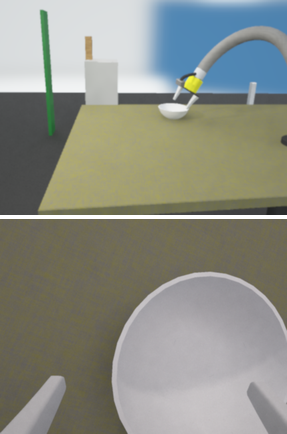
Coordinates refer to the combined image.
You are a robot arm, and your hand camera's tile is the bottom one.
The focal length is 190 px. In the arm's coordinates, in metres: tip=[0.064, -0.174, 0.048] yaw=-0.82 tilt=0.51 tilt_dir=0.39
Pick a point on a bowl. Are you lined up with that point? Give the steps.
Bowl: pixel (199, 357)
Going straight down, the gripper lands at: (136, 361)
Gap right in the image ~ 0.063 m
Gap up in the image ~ 0.000 m
Image right, in the arm's axes = (cos(yaw), sin(yaw)) = (cos(-0.82), sin(-0.82)) = (0.682, -0.731)
Image up, in the arm's axes = (-sin(yaw), cos(yaw)) = (0.731, 0.682)
Move = gap right * image right + gap up * image up = 0.063 * (0.682, -0.731) + 0.000 * (0.731, 0.682) = (0.043, -0.046) m
Target = tip + move = (0.064, -0.174) + (0.043, -0.046) = (0.107, -0.220) m
Length of the move = sqrt(0.043**2 + (-0.046)**2) = 0.063 m
Lined up (within 0.02 m)? 0.063 >= 0.02, so no
